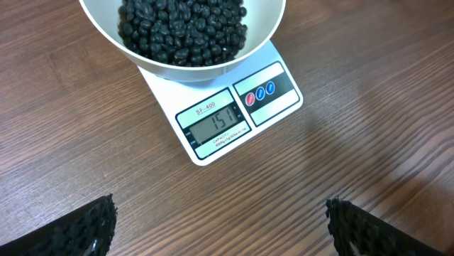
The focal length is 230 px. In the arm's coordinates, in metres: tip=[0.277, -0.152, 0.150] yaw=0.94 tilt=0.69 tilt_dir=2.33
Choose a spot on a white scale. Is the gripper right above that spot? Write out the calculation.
White scale: at (221, 109)
Where the gripper would land: (204, 190)
Error right in the image: about 0.015 m
Error up in the image: about 0.088 m
Image right, in the arm's axes = (cos(yaw), sin(yaw)) = (cos(0.94), sin(0.94)) = (0.590, 0.808)
Image up, in the arm's axes = (-sin(yaw), cos(yaw)) = (-0.808, 0.590)
Move = error right * image right + error up * image up = 0.015 * (0.590, 0.808) + 0.088 * (-0.808, 0.590) = (-0.062, 0.064) m
New position = tip + move = (0.277, -0.152) + (-0.062, 0.064) = (0.215, -0.088) m
Length of the move = sqrt((-0.062)^2 + 0.064^2) = 0.089 m
Lined up (within 0.02 m)? 0.089 >= 0.02, so no
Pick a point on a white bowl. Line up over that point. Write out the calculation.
White bowl: at (262, 18)
Where the gripper would land: (204, 190)
Error right in the image: about 0.050 m
Error up in the image: about 0.170 m
Image right, in the arm's axes = (cos(yaw), sin(yaw)) = (cos(0.94), sin(0.94)) = (0.590, 0.808)
Image up, in the arm's axes = (-sin(yaw), cos(yaw)) = (-0.808, 0.590)
Move = error right * image right + error up * image up = 0.050 * (0.590, 0.808) + 0.170 * (-0.808, 0.590) = (-0.108, 0.141) m
New position = tip + move = (0.277, -0.152) + (-0.108, 0.141) = (0.169, -0.011) m
Length of the move = sqrt((-0.108)^2 + 0.141^2) = 0.178 m
Already lined up (within 0.02 m)? 0.178 >= 0.02, so no
